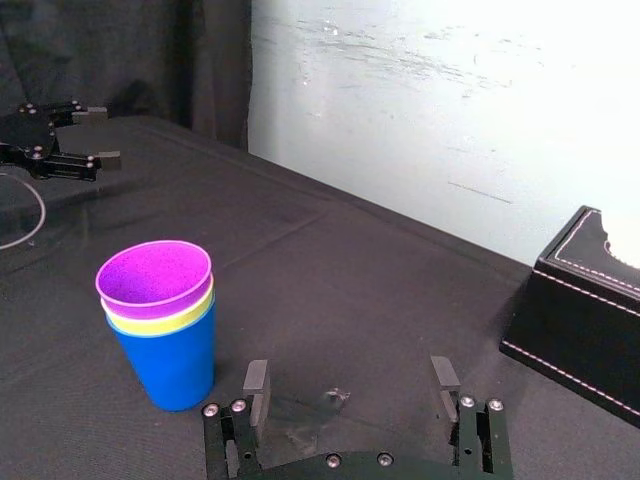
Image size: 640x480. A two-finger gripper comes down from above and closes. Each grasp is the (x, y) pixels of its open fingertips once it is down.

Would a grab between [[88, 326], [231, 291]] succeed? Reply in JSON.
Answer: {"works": true}

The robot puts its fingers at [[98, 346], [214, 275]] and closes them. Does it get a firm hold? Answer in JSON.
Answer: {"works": true}

